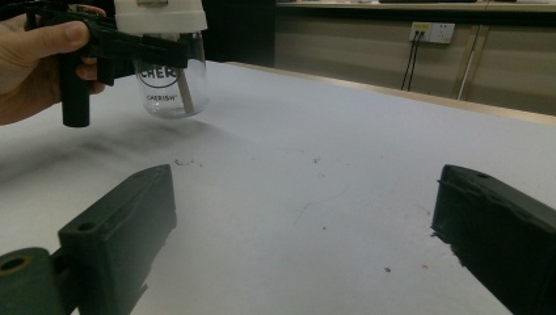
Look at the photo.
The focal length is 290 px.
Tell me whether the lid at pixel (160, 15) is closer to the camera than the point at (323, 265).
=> No
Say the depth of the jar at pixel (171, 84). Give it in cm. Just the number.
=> 28.0
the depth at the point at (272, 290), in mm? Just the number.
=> 154
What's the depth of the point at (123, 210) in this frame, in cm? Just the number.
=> 6.7
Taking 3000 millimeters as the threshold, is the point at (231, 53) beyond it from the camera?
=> No
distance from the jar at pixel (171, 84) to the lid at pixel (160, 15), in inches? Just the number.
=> 2.4
